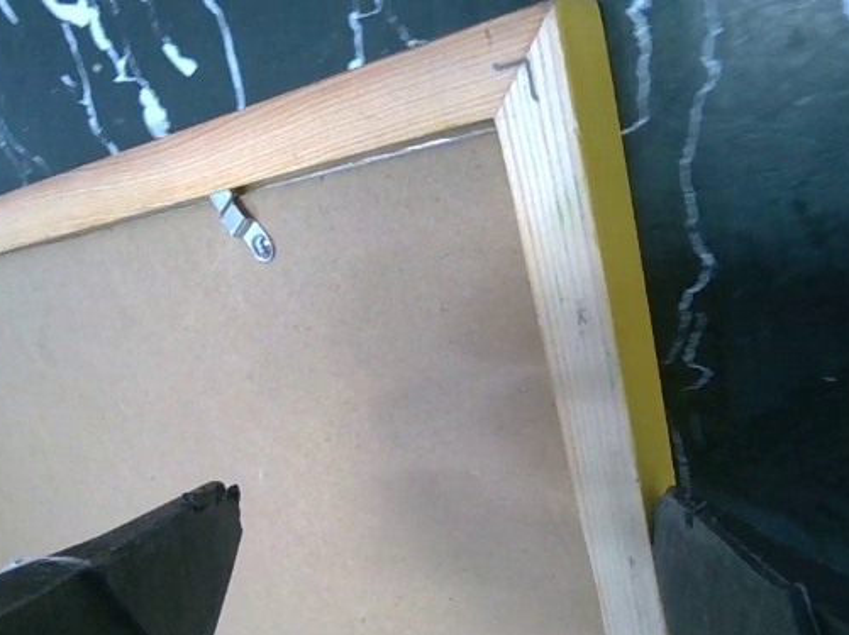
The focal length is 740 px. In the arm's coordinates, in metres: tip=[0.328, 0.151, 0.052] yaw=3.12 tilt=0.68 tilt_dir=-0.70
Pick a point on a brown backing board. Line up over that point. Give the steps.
Brown backing board: pixel (124, 364)
Where the gripper would land: (511, 439)
Offset right in the picture ~ -0.144 m
Offset up in the picture ~ -0.012 m (as if seen from straight overhead; perspective puts the point's pixel above the landing spot)
Picture right, in the arm's axes = (cos(yaw), sin(yaw)) = (cos(3.12), sin(3.12)) = (-1.000, 0.022)
Picture up, in the arm's axes = (-sin(yaw), cos(yaw)) = (-0.022, -1.000)
Move = offset right * picture right + offset up * picture up = -0.144 * (-1.000, 0.022) + (-0.012) * (-0.022, -1.000) = (0.144, 0.009) m
Goal = tip + move = (0.328, 0.151) + (0.144, 0.009) = (0.472, 0.160) m
Length of the move = sqrt(0.144**2 + 0.009**2) = 0.144 m
Already lined up (within 0.02 m)? 0.144 >= 0.02, so no
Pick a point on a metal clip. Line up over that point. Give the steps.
Metal clip: pixel (239, 220)
Where the gripper would land: (511, 439)
Offset right in the picture ~ -0.077 m
Offset up in the picture ~ 0.042 m
Picture right, in the arm's axes = (cos(yaw), sin(yaw)) = (cos(3.12), sin(3.12)) = (-1.000, 0.022)
Picture up, in the arm's axes = (-sin(yaw), cos(yaw)) = (-0.022, -1.000)
Move = offset right * picture right + offset up * picture up = -0.077 * (-1.000, 0.022) + 0.042 * (-0.022, -1.000) = (0.076, -0.044) m
Goal = tip + move = (0.328, 0.151) + (0.076, -0.044) = (0.404, 0.107) m
Length of the move = sqrt(0.076**2 + (-0.044)**2) = 0.088 m
Already lined up (within 0.02 m)? 0.088 >= 0.02, so no
